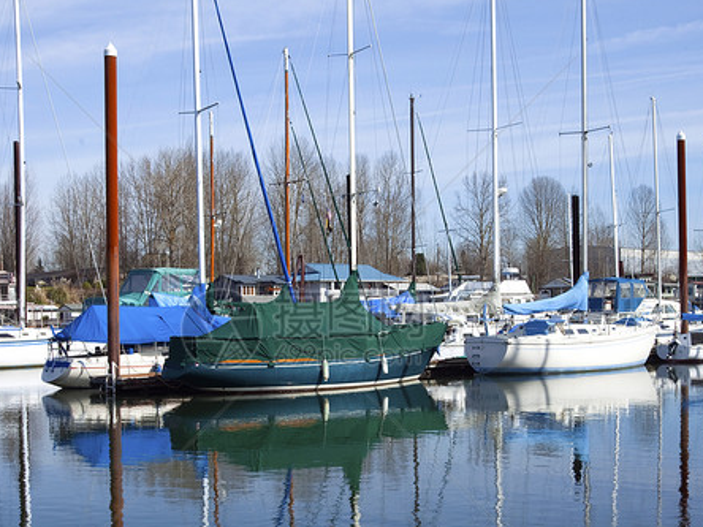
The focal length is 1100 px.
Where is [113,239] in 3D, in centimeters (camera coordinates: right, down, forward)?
(-687, -68, 3164)

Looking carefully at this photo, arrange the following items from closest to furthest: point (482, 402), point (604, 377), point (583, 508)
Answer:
point (583, 508) → point (482, 402) → point (604, 377)

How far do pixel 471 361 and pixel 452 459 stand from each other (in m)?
20.4

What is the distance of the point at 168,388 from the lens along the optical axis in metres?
34.1

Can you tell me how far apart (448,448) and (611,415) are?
7.67 meters

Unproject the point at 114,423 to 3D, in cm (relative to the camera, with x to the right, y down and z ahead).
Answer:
(-590, 399, 2713)

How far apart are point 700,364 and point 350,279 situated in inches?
776

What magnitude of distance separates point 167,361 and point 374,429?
30.7 ft

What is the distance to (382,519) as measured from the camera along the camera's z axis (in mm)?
15111

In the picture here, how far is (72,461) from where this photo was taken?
2083 cm

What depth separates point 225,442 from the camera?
78.0ft

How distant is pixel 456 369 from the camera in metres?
43.0

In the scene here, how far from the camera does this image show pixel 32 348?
46.2 m

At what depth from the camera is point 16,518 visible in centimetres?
1537

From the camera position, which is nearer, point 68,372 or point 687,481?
point 687,481

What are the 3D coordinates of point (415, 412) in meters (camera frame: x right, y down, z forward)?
(1.75, 4.09, 30.16)

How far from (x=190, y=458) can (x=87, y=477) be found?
110 inches

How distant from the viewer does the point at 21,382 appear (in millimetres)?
40469

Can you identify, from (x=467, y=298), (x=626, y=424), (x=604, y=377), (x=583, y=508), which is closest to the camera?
(x=583, y=508)

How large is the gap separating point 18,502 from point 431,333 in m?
23.4

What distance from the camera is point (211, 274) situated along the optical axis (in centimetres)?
4195

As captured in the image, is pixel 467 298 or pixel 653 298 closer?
pixel 467 298

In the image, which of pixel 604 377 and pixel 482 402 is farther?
pixel 604 377
